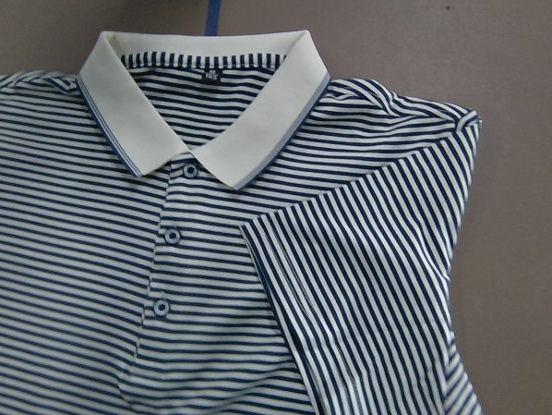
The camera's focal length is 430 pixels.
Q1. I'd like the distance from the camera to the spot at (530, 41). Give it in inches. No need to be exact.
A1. 13 inches.

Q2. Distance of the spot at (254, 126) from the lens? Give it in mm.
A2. 317 millimeters.

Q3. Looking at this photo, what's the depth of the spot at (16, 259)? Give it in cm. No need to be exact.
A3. 31 centimeters.

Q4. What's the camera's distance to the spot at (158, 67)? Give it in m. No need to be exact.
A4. 0.33 meters.

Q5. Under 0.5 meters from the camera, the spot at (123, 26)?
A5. Yes.

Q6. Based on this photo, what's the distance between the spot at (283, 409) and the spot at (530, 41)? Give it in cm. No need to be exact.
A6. 33 centimeters.

